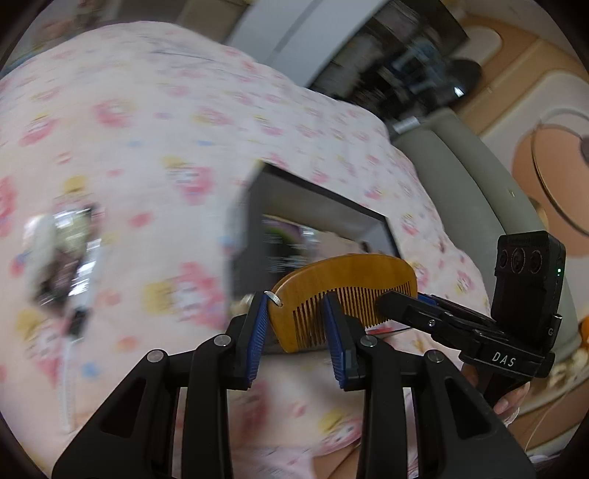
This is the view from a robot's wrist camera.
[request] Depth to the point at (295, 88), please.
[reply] 892mm
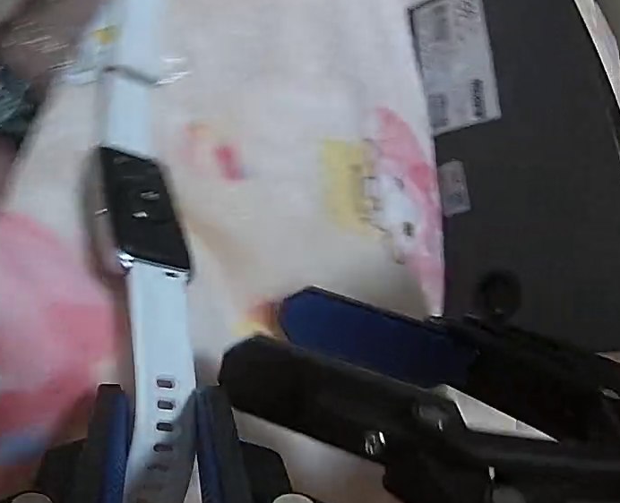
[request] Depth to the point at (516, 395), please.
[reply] 163mm
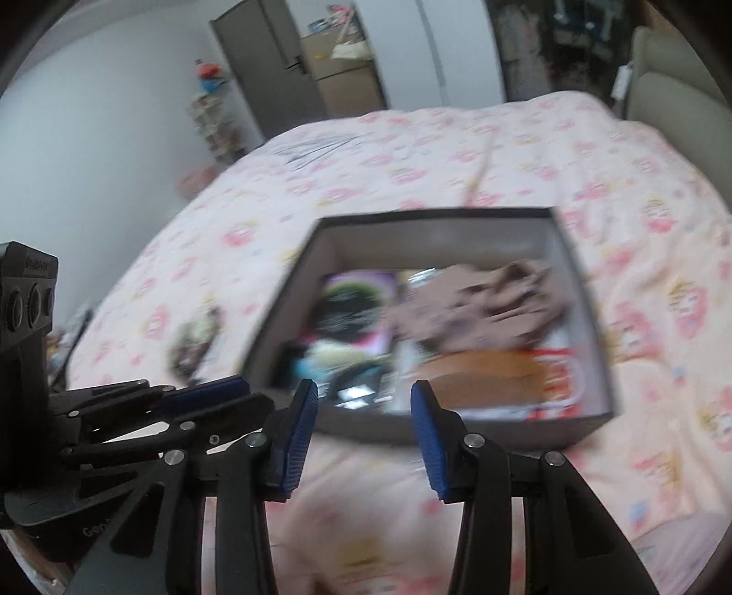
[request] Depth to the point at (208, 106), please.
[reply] 1670mm
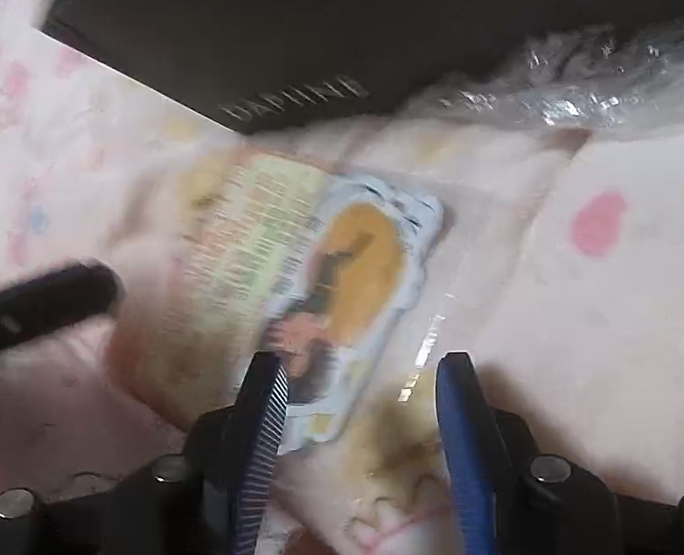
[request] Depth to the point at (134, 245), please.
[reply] 247mm
